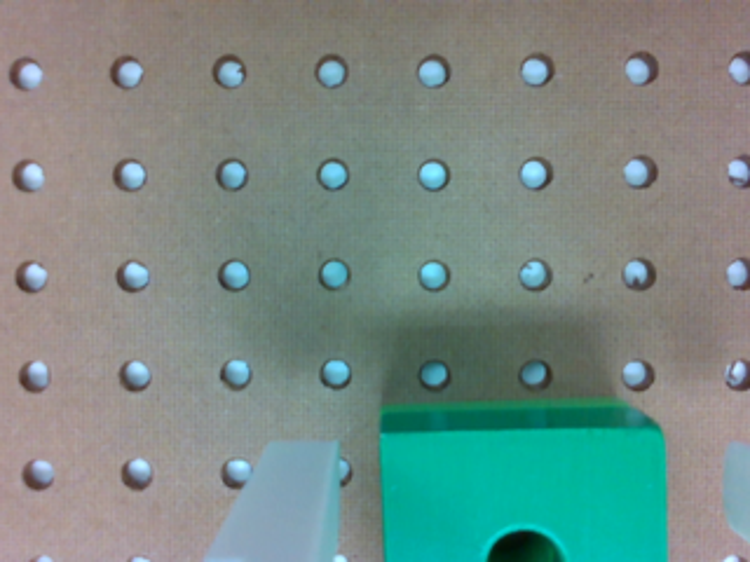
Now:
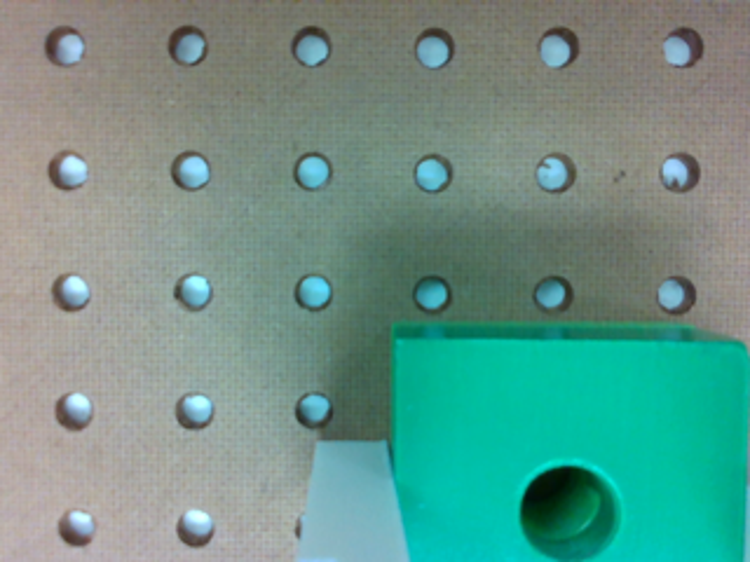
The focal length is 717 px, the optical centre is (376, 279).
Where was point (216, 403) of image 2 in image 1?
[255, 467]
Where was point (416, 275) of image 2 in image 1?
[420, 359]
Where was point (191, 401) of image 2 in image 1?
[234, 464]
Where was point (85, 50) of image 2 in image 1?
[147, 177]
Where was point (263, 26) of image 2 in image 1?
[293, 157]
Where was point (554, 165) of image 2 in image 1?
[534, 266]
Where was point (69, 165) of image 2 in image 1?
[133, 270]
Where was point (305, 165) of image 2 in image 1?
[328, 268]
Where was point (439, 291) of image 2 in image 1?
[440, 371]
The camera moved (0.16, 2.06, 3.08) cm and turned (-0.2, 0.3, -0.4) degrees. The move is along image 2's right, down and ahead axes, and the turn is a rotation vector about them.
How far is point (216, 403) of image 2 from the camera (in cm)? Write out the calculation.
Match in image 1: (255, 467)
Lens distortion: small
Without the rotation = (255, 467) rotated by (0.2, -0.3, 0.4) degrees = (250, 464)
Shift in y = 464 - 403 = 61 px
Pixels from centre = 464 - 279 = 185 px
Depth = (focal length * move down - pixels from centre * move ahead) / shift = (717 * 2.06 - 185 * 3.08) / 61 = (1477.02 - 569.8) / 61 = 907.22 / 61 = 14.9 cm
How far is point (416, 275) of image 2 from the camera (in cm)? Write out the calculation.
Match in image 1: (420, 359)
Lens distortion: small
Without the rotation = (420, 359) rotated by (0.2, -0.3, 0.4) degrees = (416, 357)
Shift in y = 357 - 275 = 82 px
Pixels from centre = 357 - 279 = 78 px
Depth = (focal length * move down - pixels from centre * move ahead) / shift = (717 * 2.06 - 78 * 3.08) / 82 = (1477.02 - 240.24) / 82 = 1236.78 / 82 = 15.1 cm
